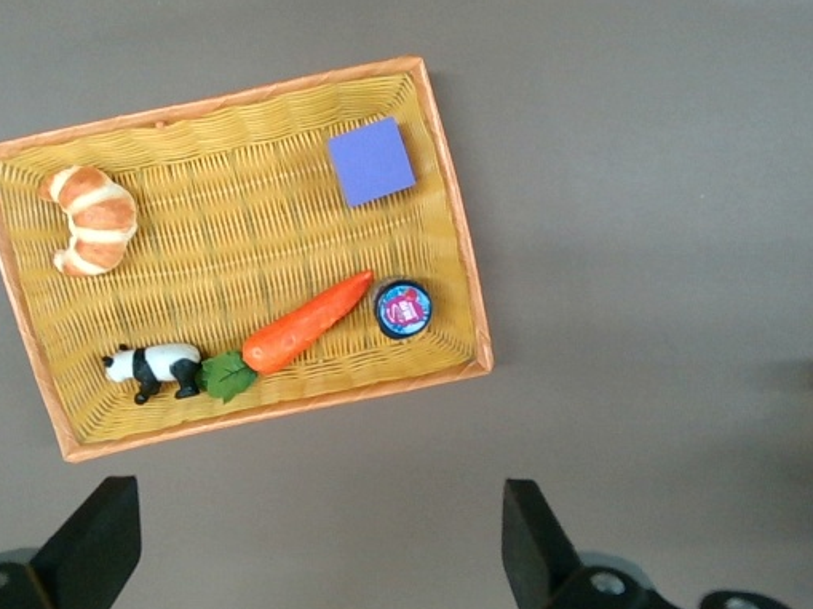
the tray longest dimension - 0.40 meters
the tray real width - 0.28 meters
